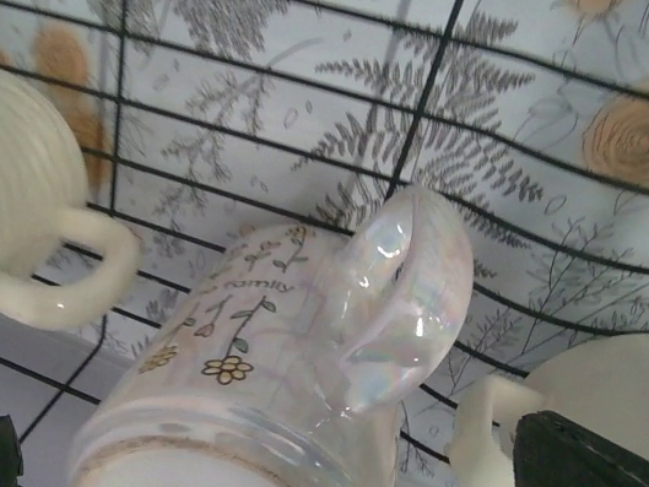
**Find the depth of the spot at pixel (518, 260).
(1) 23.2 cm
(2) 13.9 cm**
1

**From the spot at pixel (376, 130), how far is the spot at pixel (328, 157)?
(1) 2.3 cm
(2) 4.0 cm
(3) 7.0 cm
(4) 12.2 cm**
1

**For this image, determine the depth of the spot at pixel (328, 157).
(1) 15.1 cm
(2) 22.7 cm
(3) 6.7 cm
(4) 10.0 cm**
2

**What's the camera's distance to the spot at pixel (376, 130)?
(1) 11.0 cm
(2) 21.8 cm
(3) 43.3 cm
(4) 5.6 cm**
2

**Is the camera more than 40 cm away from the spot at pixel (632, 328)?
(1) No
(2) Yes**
1

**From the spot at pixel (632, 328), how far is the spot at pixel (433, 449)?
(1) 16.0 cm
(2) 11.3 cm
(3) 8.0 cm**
2

